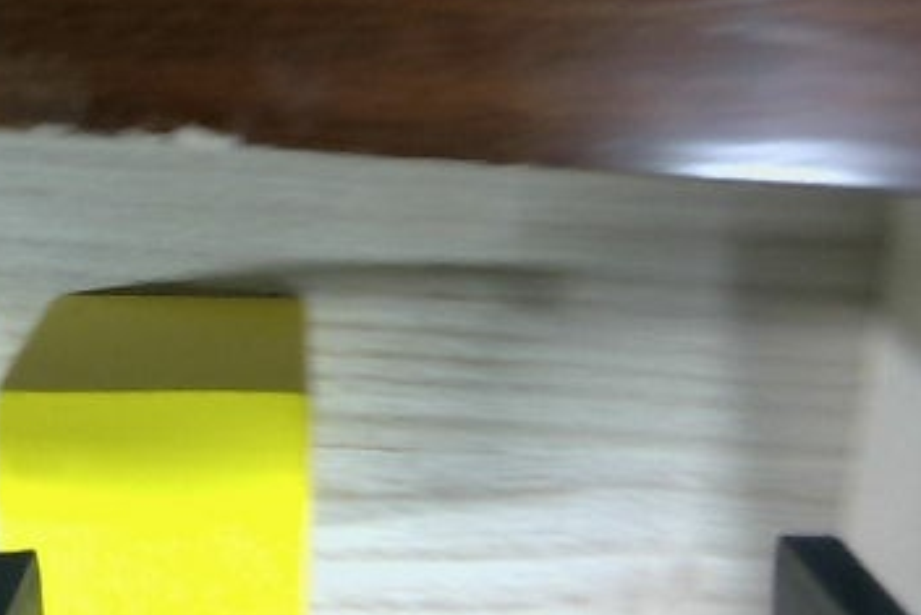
Q: Is the block at <155, 516> left or right of the gripper, and by how much? (in centimeters) Roughly is fine.
A: left: 4 centimetres
Q: 1.2 centimetres forward along the gripper axis — would that still leave it short of the block at <155, 516>? (Y/N)
A: Y
